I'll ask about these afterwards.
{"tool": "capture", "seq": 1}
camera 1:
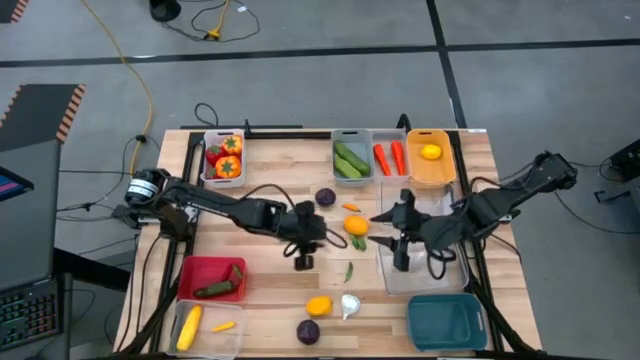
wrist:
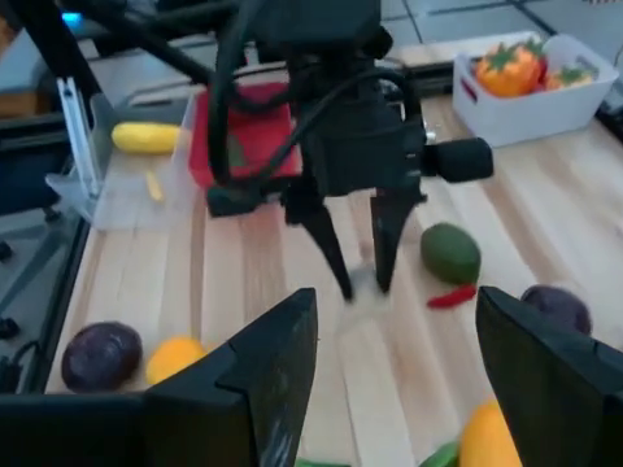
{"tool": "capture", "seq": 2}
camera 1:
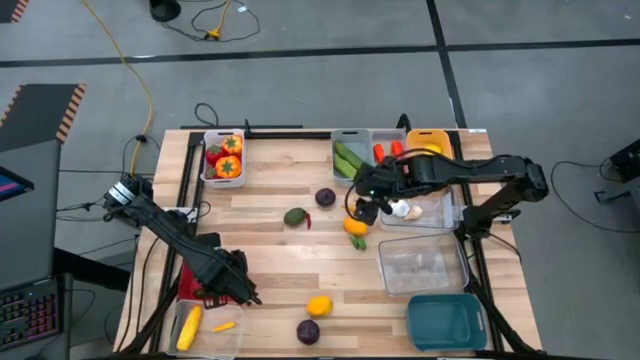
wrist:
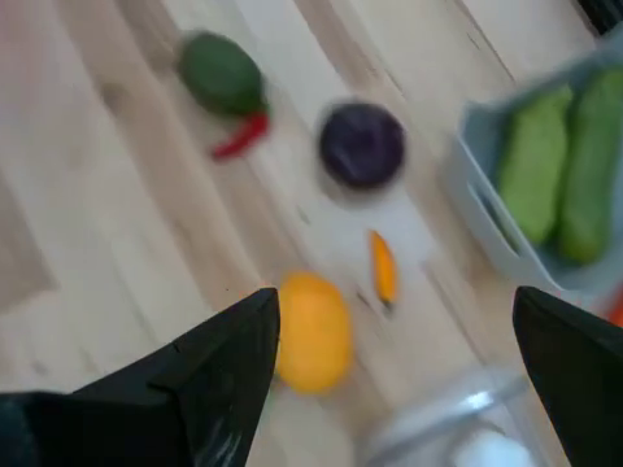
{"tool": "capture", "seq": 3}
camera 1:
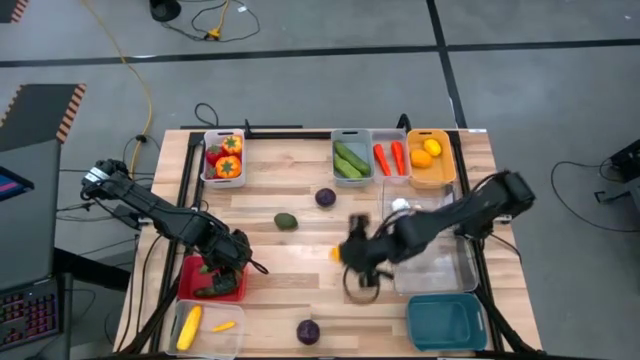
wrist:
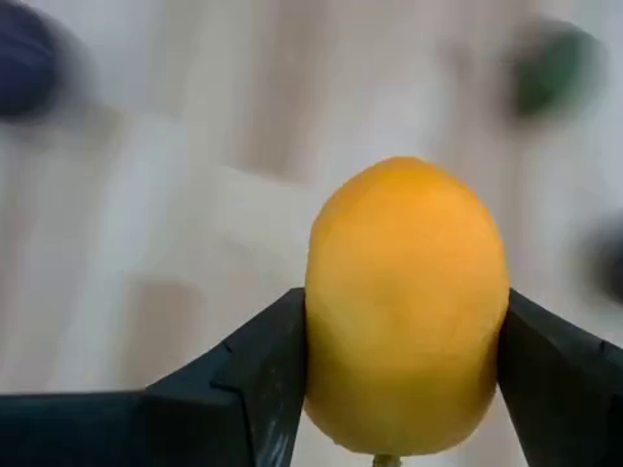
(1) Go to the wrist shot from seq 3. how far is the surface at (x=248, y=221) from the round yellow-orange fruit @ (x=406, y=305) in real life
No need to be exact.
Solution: About 20 centimetres.
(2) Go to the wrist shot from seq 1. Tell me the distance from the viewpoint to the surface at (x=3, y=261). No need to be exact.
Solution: Somewhere near 163 centimetres.
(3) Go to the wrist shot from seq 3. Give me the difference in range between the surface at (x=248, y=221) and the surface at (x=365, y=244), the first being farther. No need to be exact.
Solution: The surface at (x=248, y=221) sits 18 centimetres further back.
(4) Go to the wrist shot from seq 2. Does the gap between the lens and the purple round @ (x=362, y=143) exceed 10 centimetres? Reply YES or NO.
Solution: YES.
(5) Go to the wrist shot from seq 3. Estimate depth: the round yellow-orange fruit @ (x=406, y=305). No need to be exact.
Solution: About 8 centimetres from the camera.
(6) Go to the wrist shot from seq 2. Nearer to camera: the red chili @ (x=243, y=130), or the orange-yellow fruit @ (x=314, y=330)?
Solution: The nearer one is the orange-yellow fruit.
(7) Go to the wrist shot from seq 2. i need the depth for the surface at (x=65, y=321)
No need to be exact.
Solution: It's 32 centimetres away.
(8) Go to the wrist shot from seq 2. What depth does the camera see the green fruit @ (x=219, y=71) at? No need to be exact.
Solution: About 31 centimetres from the camera.
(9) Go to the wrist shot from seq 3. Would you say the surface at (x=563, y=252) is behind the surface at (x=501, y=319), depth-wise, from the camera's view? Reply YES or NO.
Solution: YES.
